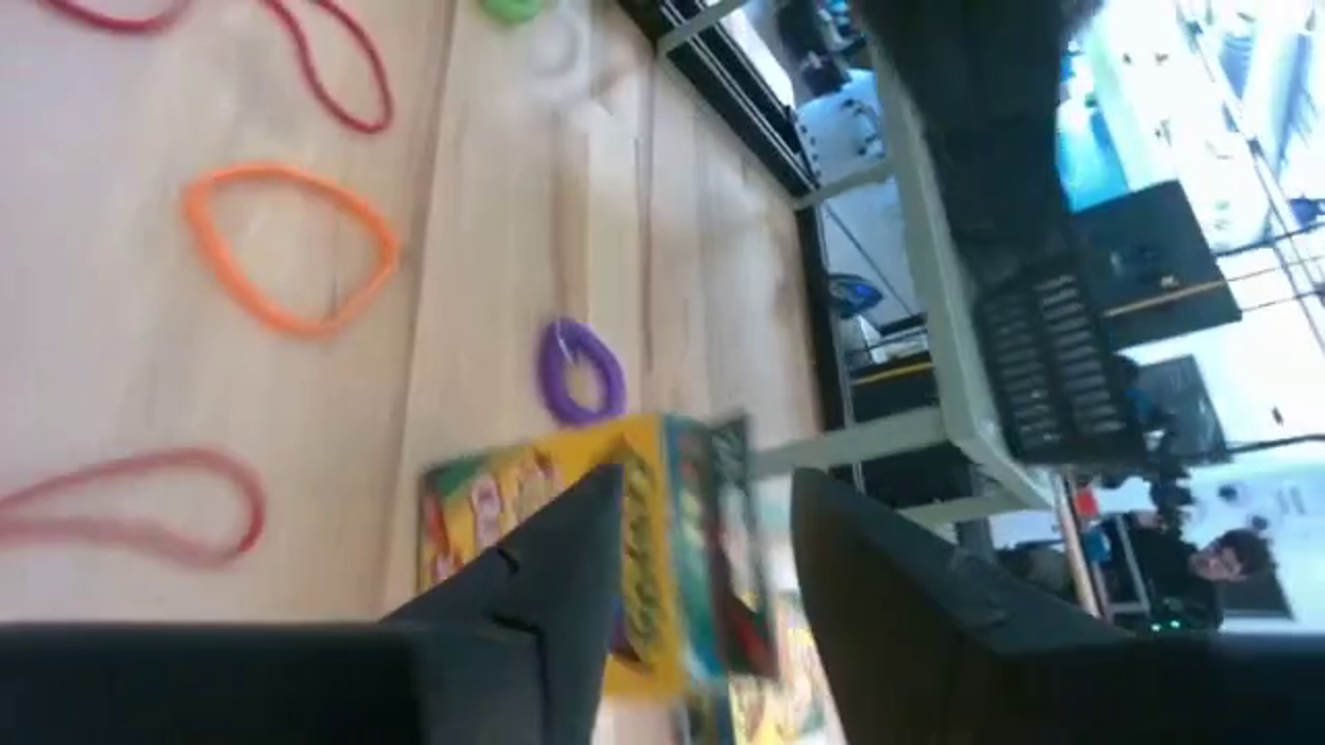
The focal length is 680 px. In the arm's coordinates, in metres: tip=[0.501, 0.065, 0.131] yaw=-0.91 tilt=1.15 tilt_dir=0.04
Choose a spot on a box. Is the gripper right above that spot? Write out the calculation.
Box: pixel (489, 487)
Where the gripper would land: (294, 583)
Error right in the picture ≈ 0.037 m
Error up in the picture ≈ 0.032 m
Picture right, in the arm's axes = (cos(yaw), sin(yaw)) = (cos(-0.91), sin(-0.91)) = (0.614, -0.790)
Picture up, in the arm's axes = (-sin(yaw), cos(yaw)) = (0.790, 0.614)
Move = error right × picture right + error up × picture up = 0.037 × (0.614, -0.790) + 0.032 × (0.790, 0.614) = (0.048, -0.010) m
Goal = tip + move = (0.501, 0.065) + (0.048, -0.010) = (0.549, 0.055) m
Length of the move = √(0.048² + (-0.010)²) = 0.049 m
Lined up (within 0.02 m)? 0.049 ≥ 0.02, so no
